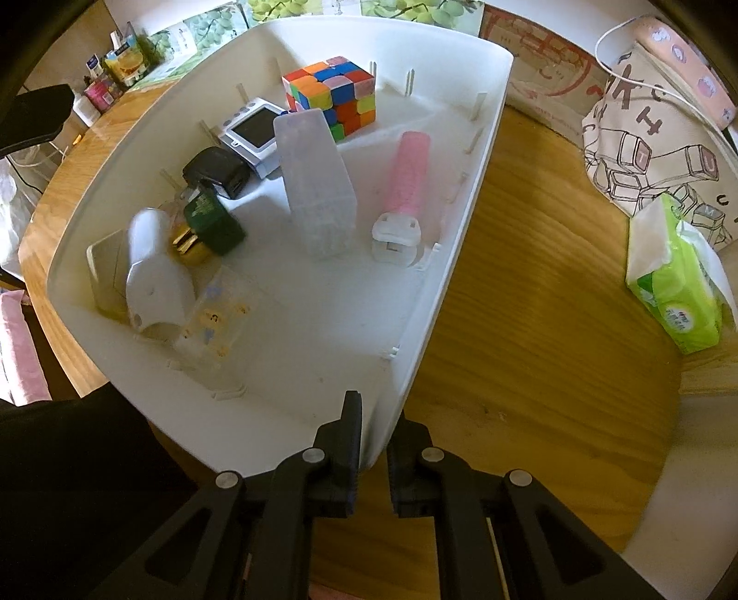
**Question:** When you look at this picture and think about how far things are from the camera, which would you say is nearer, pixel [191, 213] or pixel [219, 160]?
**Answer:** Pixel [191, 213]

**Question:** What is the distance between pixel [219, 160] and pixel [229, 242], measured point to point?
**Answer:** 7.3 cm

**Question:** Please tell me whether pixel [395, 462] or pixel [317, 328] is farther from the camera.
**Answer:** Pixel [317, 328]

